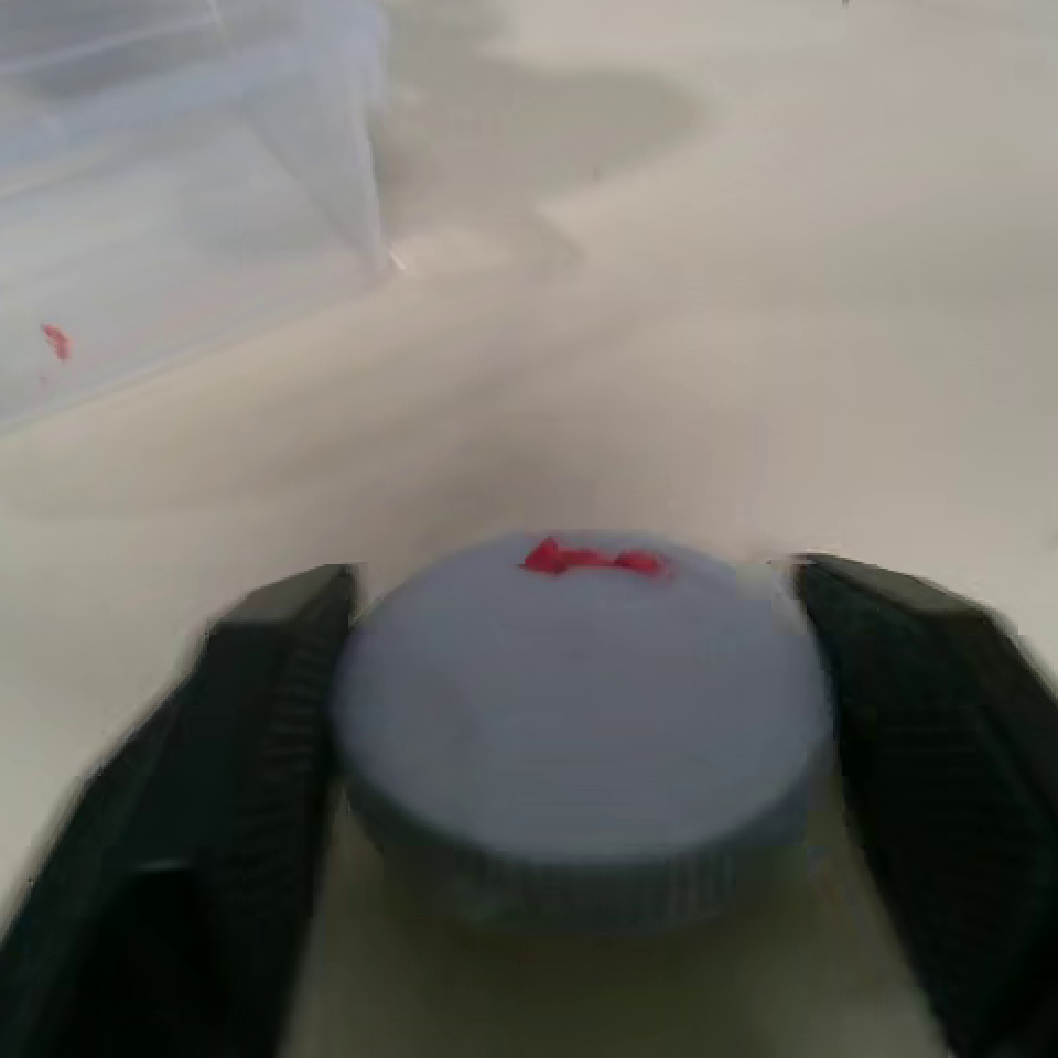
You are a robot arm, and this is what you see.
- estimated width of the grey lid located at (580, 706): 0.045 metres
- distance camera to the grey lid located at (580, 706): 0.079 metres
